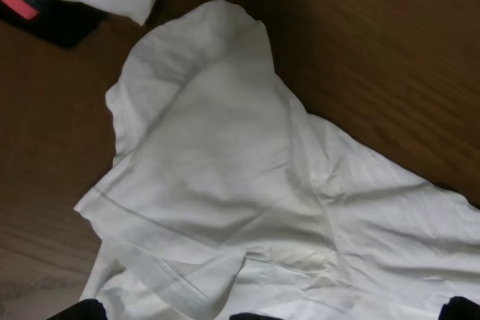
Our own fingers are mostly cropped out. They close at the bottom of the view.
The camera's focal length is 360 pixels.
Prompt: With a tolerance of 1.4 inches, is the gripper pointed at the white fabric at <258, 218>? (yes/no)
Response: No.

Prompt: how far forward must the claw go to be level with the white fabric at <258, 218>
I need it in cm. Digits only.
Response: 17.4

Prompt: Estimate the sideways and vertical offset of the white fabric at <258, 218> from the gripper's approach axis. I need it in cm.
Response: left by 1.3, then down by 7.1

